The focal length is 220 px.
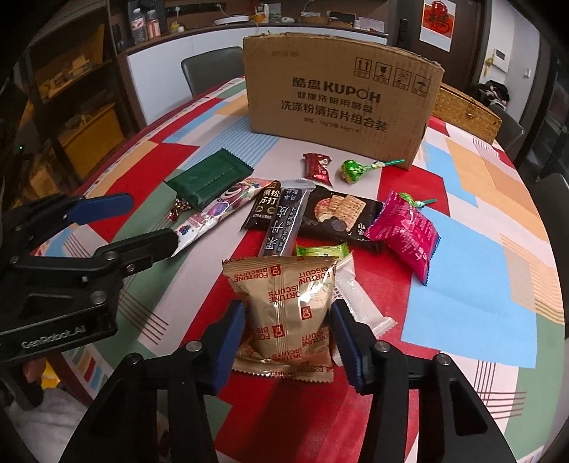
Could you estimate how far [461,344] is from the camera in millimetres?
128

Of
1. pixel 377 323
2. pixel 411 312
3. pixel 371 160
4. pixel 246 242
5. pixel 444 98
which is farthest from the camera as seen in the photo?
pixel 444 98

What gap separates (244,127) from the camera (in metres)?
0.309

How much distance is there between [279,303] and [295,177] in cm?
16.0

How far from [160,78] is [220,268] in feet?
3.534

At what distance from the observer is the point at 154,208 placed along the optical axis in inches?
8.43

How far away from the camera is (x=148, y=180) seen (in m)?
0.245

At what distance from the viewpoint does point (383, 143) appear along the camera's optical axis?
0.756ft

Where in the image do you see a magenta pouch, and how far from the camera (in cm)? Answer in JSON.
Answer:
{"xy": [405, 232], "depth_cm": 15.4}

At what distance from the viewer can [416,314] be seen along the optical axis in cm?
14.7

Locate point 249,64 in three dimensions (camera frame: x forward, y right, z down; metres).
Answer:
(0.197, -0.047, -0.221)

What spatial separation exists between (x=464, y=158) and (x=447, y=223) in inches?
8.87

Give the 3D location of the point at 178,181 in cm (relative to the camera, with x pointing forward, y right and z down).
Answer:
(19.0, -10.7, -6.2)

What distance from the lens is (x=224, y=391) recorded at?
0.120 meters

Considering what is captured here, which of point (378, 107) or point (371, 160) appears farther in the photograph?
point (371, 160)

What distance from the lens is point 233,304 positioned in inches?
4.28

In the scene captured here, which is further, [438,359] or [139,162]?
[139,162]

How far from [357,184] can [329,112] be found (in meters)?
0.096

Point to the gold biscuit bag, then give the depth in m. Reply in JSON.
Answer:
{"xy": [284, 302], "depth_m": 0.114}
